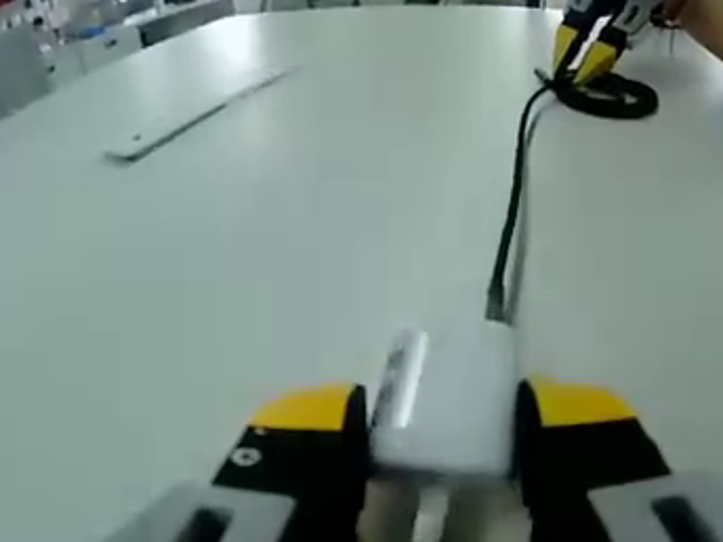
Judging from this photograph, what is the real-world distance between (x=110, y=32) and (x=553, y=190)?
253.8cm

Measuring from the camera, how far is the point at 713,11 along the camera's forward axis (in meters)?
0.278

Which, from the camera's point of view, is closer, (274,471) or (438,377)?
(274,471)

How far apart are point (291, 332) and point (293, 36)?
2.153ft

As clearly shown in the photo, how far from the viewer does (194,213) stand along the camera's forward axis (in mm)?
254

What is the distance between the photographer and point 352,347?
164 mm

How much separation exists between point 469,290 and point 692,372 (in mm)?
94

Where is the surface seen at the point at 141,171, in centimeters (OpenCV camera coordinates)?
(-17.6, -6.9, 31.4)

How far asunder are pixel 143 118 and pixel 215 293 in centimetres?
33.3

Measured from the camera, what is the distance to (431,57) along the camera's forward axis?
0.454 meters

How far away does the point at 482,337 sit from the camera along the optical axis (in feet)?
0.367

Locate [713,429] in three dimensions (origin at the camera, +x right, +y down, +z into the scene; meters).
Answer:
(0.108, 0.059, 0.104)

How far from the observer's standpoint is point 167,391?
0.515ft

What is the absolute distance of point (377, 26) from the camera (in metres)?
0.652

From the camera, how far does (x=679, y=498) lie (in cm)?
5.2

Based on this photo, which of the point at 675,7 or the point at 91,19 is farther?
the point at 91,19

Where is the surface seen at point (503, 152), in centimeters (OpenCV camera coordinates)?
(8.9, -7.4, 26.2)

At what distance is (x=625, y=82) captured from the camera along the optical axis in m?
0.310

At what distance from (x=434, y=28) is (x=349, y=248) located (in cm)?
54.5

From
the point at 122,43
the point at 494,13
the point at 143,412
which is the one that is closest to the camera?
the point at 143,412

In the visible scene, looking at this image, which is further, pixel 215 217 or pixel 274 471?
pixel 215 217

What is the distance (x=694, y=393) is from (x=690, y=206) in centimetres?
12.4

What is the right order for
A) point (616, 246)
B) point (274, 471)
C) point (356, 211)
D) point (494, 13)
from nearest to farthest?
1. point (274, 471)
2. point (616, 246)
3. point (356, 211)
4. point (494, 13)
